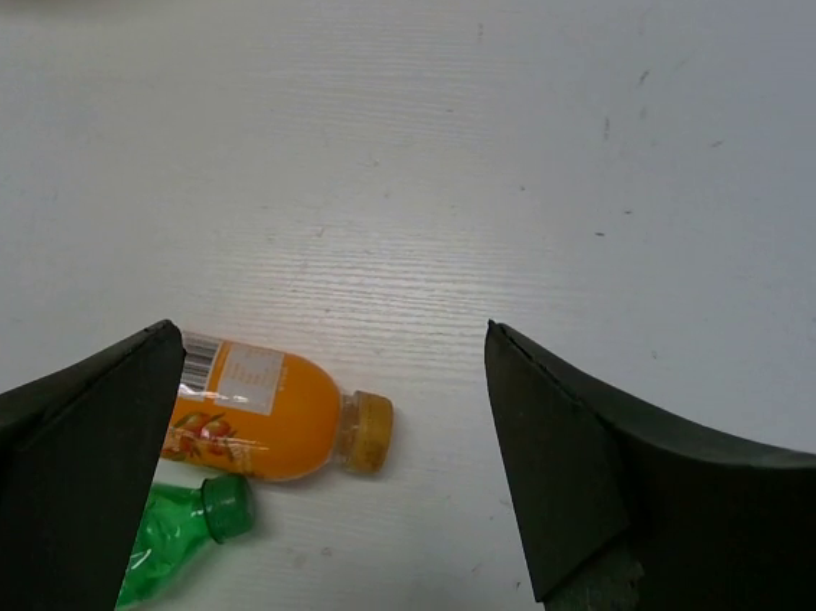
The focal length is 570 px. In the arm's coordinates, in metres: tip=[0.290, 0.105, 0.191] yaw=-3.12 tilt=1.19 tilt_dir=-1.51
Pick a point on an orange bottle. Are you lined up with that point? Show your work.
Orange bottle: pixel (258, 412)
Spot straight below the gripper: (377, 391)
Gap right in the picture ~ -0.053 m
Gap up in the picture ~ -0.013 m
Picture right, in the arm's axes = (cos(yaw), sin(yaw)) = (cos(-3.12), sin(-3.12)) = (-1.000, -0.022)
Picture up, in the arm's axes = (-sin(yaw), cos(yaw)) = (0.022, -1.000)
Move = gap right * picture right + gap up * picture up = -0.053 * (-1.000, -0.022) + (-0.013) * (0.022, -1.000) = (0.053, 0.014) m
New position = tip + move = (0.290, 0.105) + (0.053, 0.014) = (0.343, 0.119) m
Distance to move = sqrt(0.053**2 + 0.014**2) = 0.055 m
Lined up (within 0.02 m)? 0.055 >= 0.02, so no
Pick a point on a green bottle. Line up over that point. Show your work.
Green bottle: pixel (185, 518)
Spot straight below the gripper: (377, 391)
Gap right in the picture ~ -0.095 m
Gap up in the picture ~ -0.062 m
Picture right, in the arm's axes = (cos(yaw), sin(yaw)) = (cos(-3.12), sin(-3.12)) = (-1.000, -0.022)
Picture up, in the arm's axes = (-sin(yaw), cos(yaw)) = (0.022, -1.000)
Move = gap right * picture right + gap up * picture up = -0.095 * (-1.000, -0.022) + (-0.062) * (0.022, -1.000) = (0.094, 0.064) m
New position = tip + move = (0.290, 0.105) + (0.094, 0.064) = (0.384, 0.169) m
Distance to move = sqrt(0.094**2 + 0.064**2) = 0.114 m
Already lined up (within 0.02 m)? 0.114 >= 0.02, so no
